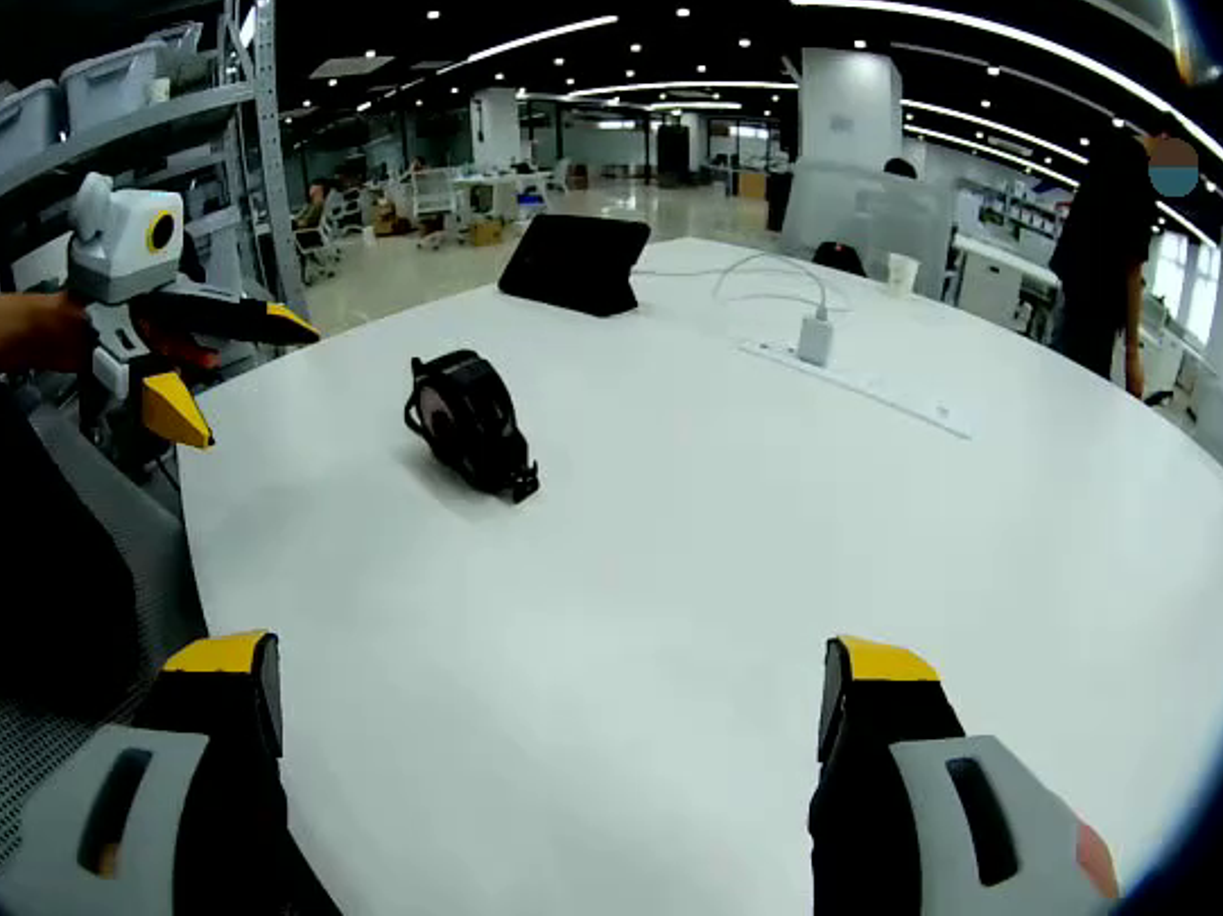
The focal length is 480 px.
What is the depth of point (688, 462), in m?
0.349
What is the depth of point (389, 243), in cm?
469.5
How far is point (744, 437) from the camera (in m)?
0.373
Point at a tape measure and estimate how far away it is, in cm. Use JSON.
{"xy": [471, 426], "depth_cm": 31.5}
